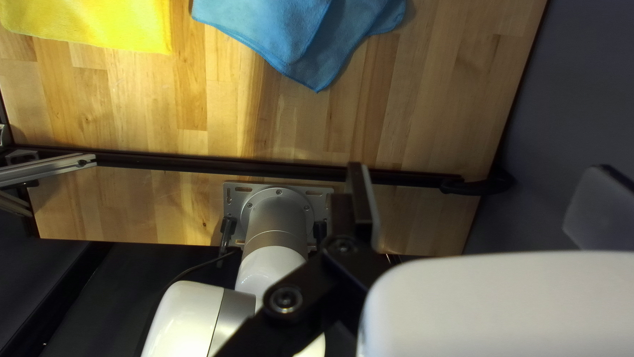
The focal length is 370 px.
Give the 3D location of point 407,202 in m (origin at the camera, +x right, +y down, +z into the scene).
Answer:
(0.159, 0.042, 0.648)

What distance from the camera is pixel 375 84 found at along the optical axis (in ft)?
1.841

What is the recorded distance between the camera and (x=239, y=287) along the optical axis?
0.406 meters

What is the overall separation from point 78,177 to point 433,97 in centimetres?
57.6

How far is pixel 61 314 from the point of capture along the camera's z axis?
2.702 feet

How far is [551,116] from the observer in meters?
0.506

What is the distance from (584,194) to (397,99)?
45.7cm

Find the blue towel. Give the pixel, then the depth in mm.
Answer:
(304, 25), 494 mm

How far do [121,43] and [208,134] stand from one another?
16.6 centimetres

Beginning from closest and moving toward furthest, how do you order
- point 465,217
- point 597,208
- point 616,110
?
point 597,208 < point 616,110 < point 465,217

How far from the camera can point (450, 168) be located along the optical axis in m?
0.629

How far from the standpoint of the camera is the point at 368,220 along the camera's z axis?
0.352 ft

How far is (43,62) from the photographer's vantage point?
1.671 ft

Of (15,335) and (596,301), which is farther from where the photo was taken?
(15,335)

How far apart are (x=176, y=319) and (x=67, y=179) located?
1.248 ft

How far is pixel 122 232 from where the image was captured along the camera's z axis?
2.065ft

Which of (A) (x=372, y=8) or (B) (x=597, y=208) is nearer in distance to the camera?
(B) (x=597, y=208)

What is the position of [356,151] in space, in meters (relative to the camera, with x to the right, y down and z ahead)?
(0.064, -0.045, 0.603)
